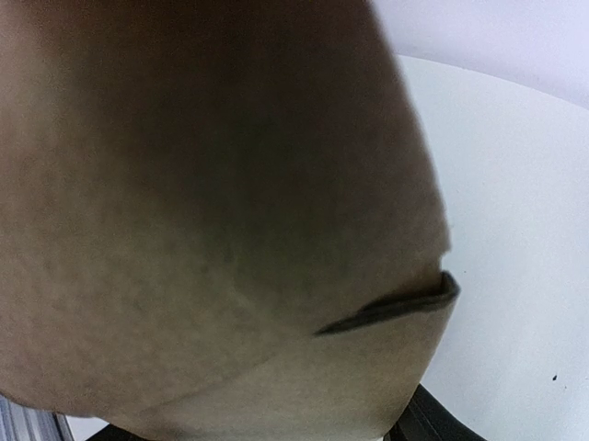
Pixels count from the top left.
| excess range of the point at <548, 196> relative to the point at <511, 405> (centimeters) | 8.9 |
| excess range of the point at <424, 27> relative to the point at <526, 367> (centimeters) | 28.8 |
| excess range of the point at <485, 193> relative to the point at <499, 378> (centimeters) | 9.8 |
